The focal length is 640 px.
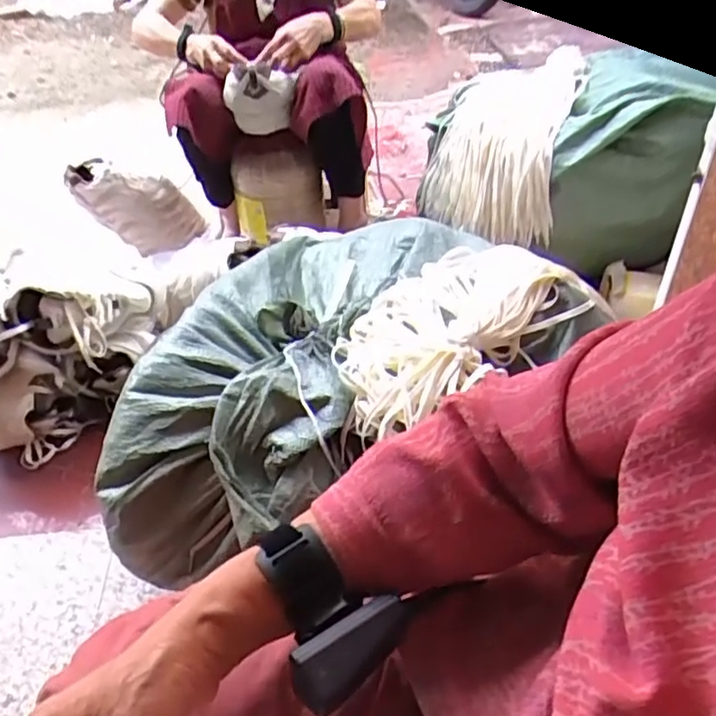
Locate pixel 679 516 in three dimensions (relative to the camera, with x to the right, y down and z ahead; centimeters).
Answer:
(12.5, 6.2, 24.8)

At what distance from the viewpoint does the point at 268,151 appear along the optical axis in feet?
4.62

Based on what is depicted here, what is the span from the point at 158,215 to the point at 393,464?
1.47 meters

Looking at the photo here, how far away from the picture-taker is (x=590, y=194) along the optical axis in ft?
4.09

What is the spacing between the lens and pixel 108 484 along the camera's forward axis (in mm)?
764

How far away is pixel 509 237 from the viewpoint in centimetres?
131.7

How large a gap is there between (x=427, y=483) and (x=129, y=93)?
8.836ft

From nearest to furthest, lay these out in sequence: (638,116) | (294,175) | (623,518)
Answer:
(623,518)
(638,116)
(294,175)

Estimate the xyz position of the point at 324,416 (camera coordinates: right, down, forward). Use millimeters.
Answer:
(-38, 68, 740)

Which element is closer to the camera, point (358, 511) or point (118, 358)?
point (358, 511)

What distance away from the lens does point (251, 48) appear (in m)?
1.58

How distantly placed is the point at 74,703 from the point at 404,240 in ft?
2.67

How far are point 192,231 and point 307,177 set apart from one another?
17.18 inches

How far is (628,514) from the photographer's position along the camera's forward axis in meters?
0.26

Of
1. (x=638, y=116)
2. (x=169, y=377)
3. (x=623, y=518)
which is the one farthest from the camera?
(x=638, y=116)

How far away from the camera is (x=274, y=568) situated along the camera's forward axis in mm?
344

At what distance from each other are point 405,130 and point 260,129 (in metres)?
1.21

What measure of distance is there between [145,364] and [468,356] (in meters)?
0.40

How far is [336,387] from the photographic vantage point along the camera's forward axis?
29.81 inches

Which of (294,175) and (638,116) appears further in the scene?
(294,175)

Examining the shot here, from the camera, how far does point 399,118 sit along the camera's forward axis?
8.418ft

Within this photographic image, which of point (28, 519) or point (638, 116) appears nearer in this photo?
point (28, 519)

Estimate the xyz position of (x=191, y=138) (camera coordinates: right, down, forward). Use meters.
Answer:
(-0.345, -0.456, 1.322)
